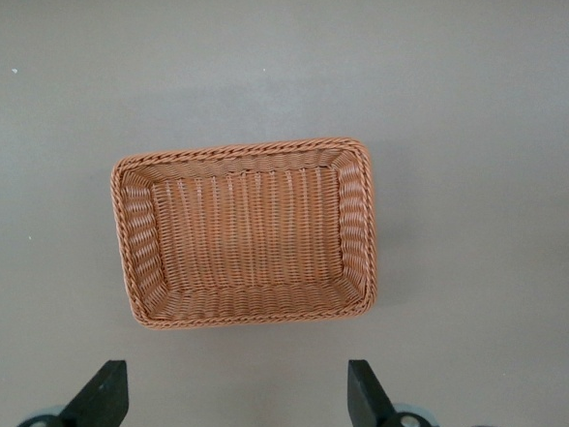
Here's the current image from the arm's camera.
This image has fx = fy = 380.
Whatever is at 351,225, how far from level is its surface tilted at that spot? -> 64°.
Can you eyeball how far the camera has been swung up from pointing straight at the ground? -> 8°.
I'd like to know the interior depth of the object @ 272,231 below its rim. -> 6 centimeters.
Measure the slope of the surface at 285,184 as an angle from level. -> 1°.
